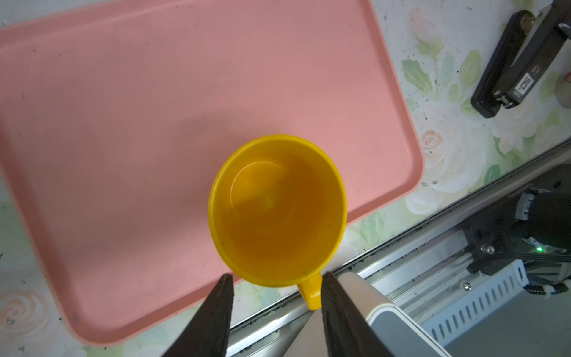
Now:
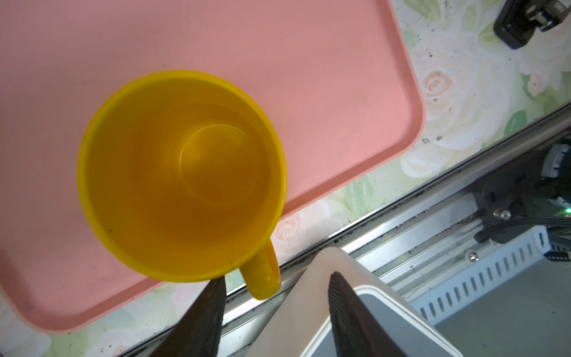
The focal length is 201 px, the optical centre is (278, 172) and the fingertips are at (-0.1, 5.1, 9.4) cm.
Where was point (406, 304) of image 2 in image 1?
[417, 324]
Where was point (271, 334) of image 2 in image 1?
[293, 356]
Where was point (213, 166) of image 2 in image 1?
[256, 196]
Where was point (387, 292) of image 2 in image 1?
[402, 310]
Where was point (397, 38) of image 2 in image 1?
[402, 104]
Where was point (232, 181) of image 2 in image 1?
[271, 210]
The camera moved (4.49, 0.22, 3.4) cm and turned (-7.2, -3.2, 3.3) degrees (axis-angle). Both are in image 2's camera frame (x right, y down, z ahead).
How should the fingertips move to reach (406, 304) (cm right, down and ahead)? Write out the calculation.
In image 1: (417, 324)
Lens distortion: small
With the camera's turn undone = (417, 324) rotated by (7.2, 3.2, -3.3) degrees = (430, 285)
Shift in x = 430 - 406 = 24 px
Pixels from centre = 430 - 278 = 152 px
Depth = (focal length * move right - pixels from centre * move ahead) / shift = (201 * 4.49 - 152 * 3.4) / 24 = (902.49 - 516.8) / 24 = 385.69 / 24 = 16.1 cm
Right of the camera ~ 10.3 cm
Down from the camera ~ 10.0 cm
From the fingertips = (right, down, depth) - fingertips = (10.3, 10.0, 16.1) - (-0.1, 5.1, 9.4) = (10.4, 4.9, 6.7) cm
Would the fingertips close on that exact spot? no
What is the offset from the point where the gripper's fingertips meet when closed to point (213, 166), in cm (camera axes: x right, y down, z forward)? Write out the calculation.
In image 1: (256, 196)
Lens distortion: small
With the camera's turn undone = (256, 196) rotated by (7.2, 3.2, -3.3) degrees = (268, 171)
Shift in x = 268 - 213 = 55 px
Pixels from centre = 268 - 278 = -10 px
Depth = (focal length * move right - pixels from centre * move ahead) / shift = (201 * 4.49 - (-10) * 3.4) / 55 = (902.49 - (-34)) / 55 = 936.49 / 55 = 17.0 cm
Right of the camera = (x - centre x) * depth / focal length = (213 - 278) * 17.0 / 201 = -5.5 cm
Down from the camera = (y - centre y) * depth / focal length = (166 - 172) * 17.0 / 201 = -0.5 cm
From the fingertips = (right, down, depth) - fingertips = (-5.5, -0.5, 17.0) - (-0.1, 5.1, 9.4) = (-5.4, -5.6, 7.6) cm
Would the fingertips close on that exact spot? no
